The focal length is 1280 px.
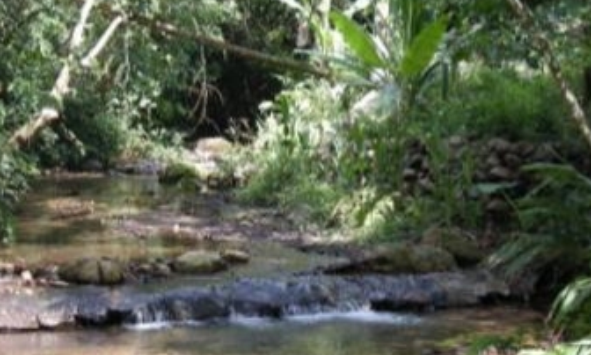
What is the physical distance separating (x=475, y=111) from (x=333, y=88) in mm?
2629

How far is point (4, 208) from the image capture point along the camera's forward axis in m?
11.7

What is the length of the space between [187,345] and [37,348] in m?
0.99

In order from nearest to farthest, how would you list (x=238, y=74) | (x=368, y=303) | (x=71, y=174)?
(x=368, y=303), (x=71, y=174), (x=238, y=74)

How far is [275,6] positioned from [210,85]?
5.28 feet

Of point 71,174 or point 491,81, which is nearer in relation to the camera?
point 491,81

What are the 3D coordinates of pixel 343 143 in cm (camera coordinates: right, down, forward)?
(54, -39, 1450)

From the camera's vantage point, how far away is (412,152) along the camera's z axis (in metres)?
13.4

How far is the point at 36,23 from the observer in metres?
13.1

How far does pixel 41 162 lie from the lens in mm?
18142

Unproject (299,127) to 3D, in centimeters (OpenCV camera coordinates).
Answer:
(5, -59, 1523)

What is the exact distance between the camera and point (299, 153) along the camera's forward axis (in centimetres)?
1506

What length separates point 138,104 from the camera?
64.4 feet

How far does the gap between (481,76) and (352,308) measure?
221 inches

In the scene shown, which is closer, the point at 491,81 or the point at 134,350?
the point at 134,350

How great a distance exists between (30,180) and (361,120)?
207 inches

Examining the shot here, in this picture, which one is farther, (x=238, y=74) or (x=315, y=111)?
(x=238, y=74)

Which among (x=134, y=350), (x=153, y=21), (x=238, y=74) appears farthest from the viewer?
(x=238, y=74)

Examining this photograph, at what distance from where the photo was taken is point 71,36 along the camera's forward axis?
12.3 meters

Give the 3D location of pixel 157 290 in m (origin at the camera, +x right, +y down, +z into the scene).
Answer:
(-1.06, 0.87, 9.81)

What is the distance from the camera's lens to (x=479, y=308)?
390 inches

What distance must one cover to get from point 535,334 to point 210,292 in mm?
2499

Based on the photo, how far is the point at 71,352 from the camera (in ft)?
27.3
